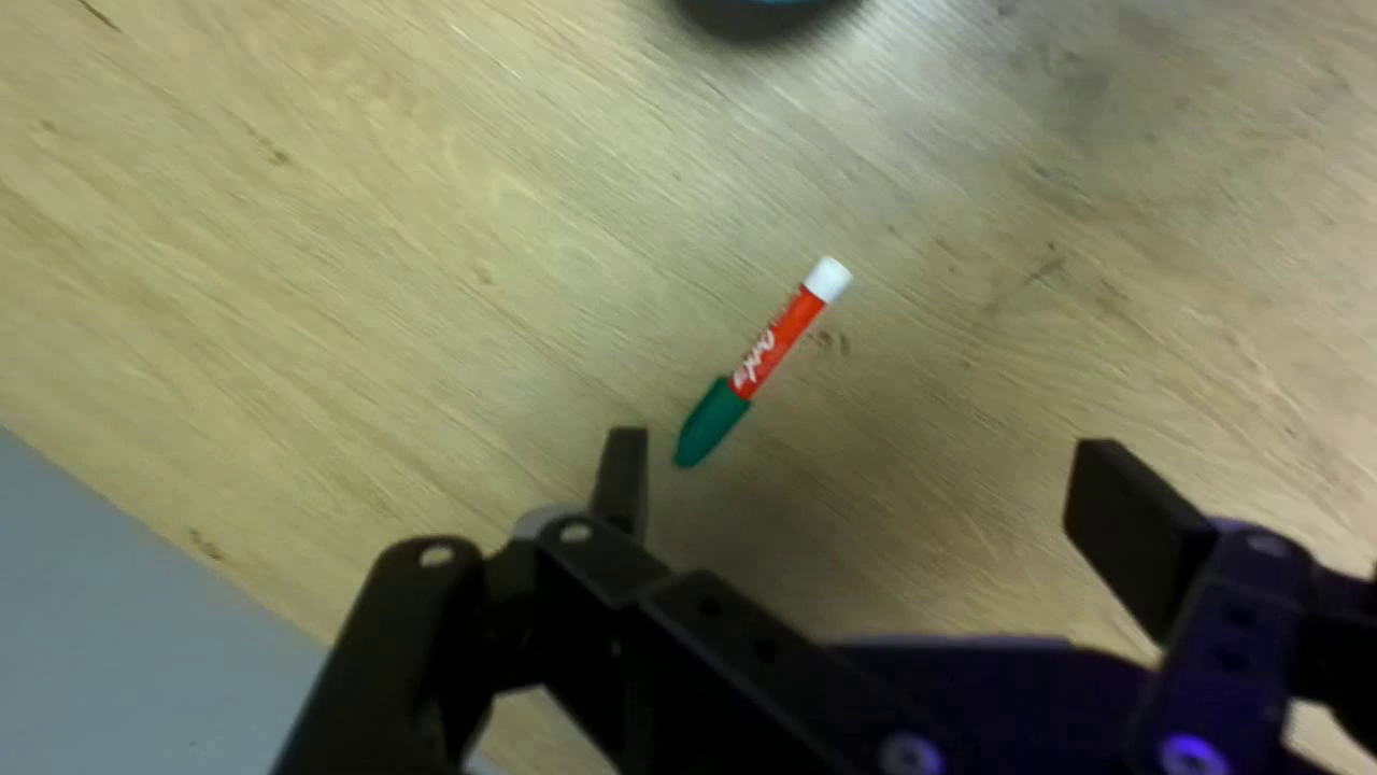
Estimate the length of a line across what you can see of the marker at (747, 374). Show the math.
Physical size ≈ 13.1 cm
Edges: (675, 464), (838, 262)
Size in the image = √((838 - 675)² + (464 - 262)²) = 260 px
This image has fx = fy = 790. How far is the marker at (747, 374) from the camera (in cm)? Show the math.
Distance from the camera = focal length × physical size / size in the image = 790 × 13.1 / 260 = 39.8 cm
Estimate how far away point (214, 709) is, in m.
0.463
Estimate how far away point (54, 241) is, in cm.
43.1
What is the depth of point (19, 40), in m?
0.401
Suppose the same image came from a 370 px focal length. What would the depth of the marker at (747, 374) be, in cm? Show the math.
Distance from the camera = focal length × physical size / size in the image = 370 × 13.1 / 260 = 18.6 cm
